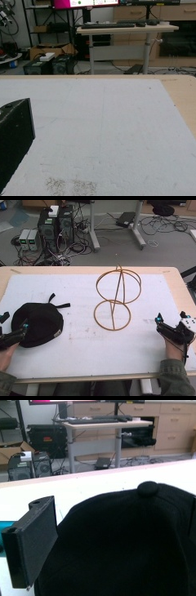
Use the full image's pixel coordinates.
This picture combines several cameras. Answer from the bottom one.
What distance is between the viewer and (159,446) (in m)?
2.928

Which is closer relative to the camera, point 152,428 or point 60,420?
point 60,420

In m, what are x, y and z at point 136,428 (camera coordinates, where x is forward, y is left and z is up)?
(2.724, -0.591, 1.072)

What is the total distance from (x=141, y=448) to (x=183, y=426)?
79.7cm

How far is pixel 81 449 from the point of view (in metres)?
1.940

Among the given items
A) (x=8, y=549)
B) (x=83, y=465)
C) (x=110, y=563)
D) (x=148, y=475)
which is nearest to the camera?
(x=8, y=549)

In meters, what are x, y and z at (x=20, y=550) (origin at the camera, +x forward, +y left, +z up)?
(0.067, 0.029, -0.020)

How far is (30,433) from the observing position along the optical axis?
261.3cm

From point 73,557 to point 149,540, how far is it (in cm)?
6.3

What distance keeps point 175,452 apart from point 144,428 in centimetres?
74.4

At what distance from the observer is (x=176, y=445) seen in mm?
2999

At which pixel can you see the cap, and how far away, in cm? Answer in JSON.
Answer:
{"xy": [128, 538], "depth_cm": 13.0}

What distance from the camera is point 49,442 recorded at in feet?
8.862

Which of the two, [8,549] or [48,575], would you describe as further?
[48,575]

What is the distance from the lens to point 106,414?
8.197 ft

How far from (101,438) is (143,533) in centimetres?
265.3

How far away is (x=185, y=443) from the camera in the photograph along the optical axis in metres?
3.026

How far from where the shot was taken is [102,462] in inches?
98.28
